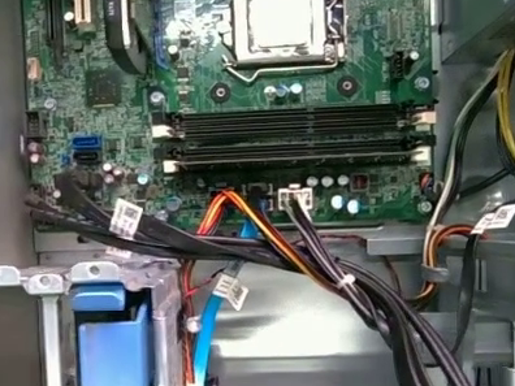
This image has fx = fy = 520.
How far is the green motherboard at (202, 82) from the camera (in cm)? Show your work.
Real size: about 24.3 cm
Edges: (27, 82), (432, 82)
Size in pixels = 432 - 27 = 405 px
Depth = focal length * real size / size in pixels = 520 * 24.3 / 405 = 31.2 cm
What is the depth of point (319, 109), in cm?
30.1
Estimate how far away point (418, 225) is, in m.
0.314
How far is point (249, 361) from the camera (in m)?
0.334
